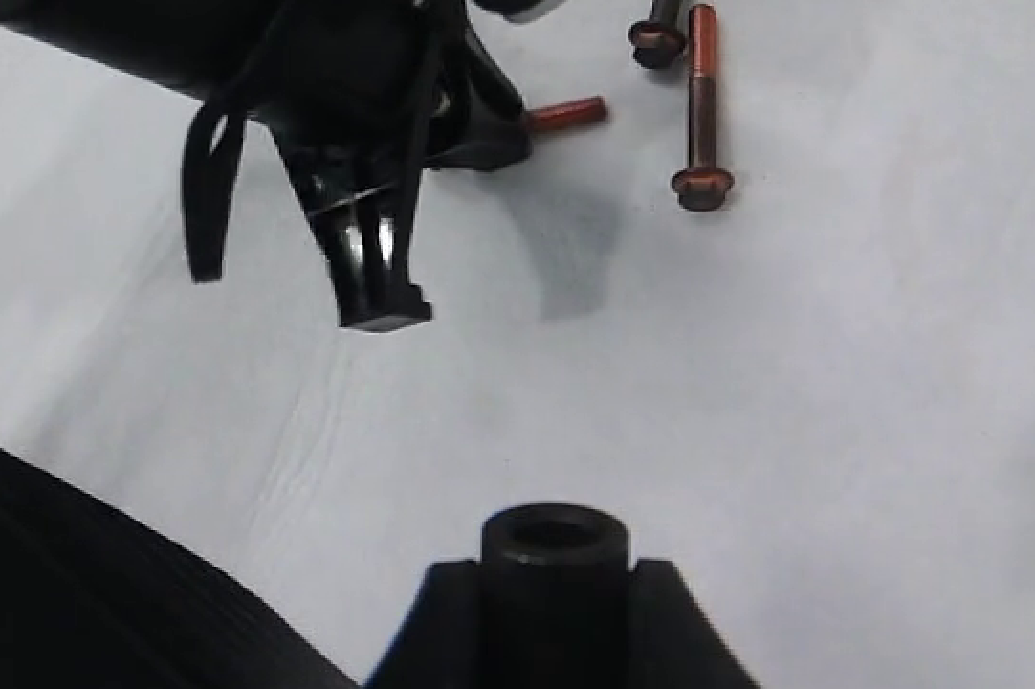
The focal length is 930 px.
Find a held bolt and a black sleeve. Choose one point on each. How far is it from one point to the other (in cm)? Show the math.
Held bolt: pixel (563, 111), depth: about 30.8 cm
Black sleeve: pixel (553, 672), depth: about 10.9 cm
Gap in the image plane: about 11.4 cm
Depth gap = 30.8 - 10.9 = 19.9 cm
Total distance = sqrt(gap in the image plane^2 + depth gap^2) = sqrt(11.4^2 + 19.9^2) = 22.9 cm
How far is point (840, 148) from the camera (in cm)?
27.8
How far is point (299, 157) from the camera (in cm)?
24.7
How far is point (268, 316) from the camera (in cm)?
33.9
